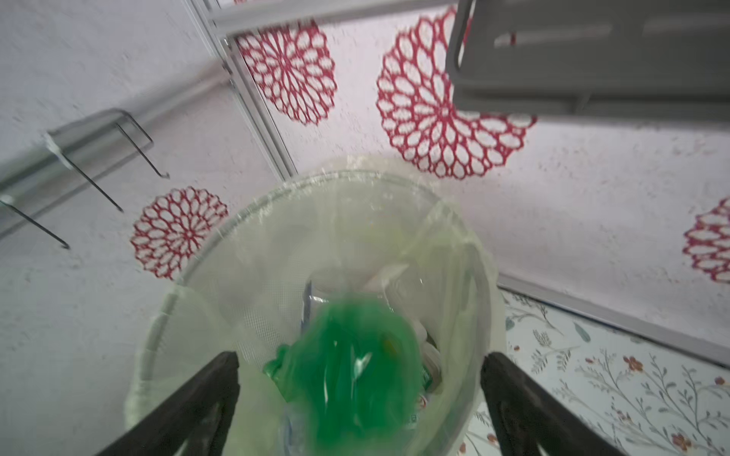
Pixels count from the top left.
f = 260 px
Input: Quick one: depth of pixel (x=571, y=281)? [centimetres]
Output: 42.2 centimetres.
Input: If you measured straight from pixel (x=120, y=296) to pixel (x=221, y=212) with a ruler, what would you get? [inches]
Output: 8.2 inches.
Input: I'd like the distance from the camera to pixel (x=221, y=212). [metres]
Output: 0.540 metres.
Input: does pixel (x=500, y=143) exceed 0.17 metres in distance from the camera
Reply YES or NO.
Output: YES.
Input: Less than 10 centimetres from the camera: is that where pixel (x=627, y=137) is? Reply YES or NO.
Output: NO.
